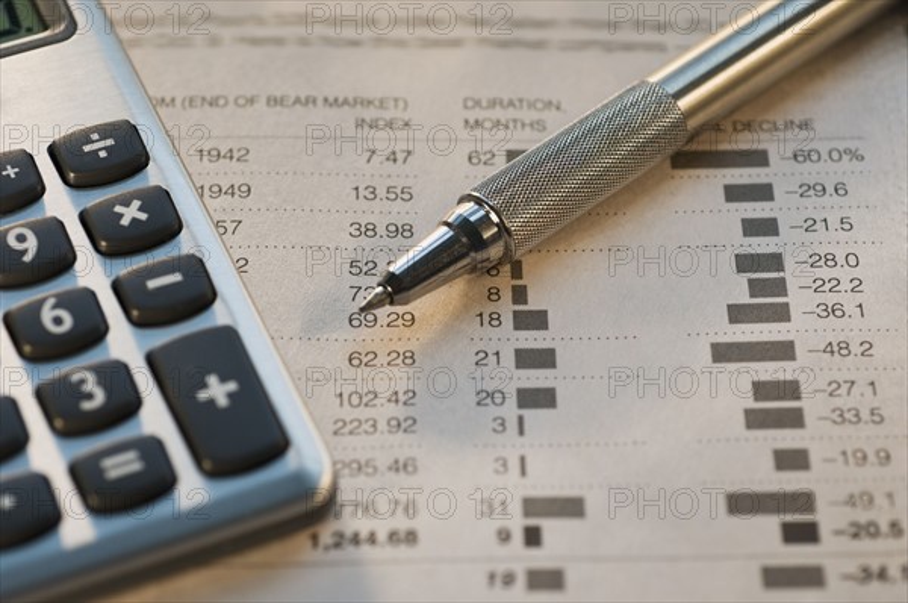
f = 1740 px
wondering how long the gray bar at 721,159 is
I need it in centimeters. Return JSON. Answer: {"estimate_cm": 1.4}
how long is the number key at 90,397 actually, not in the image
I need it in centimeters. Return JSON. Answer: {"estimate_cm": 1.2}
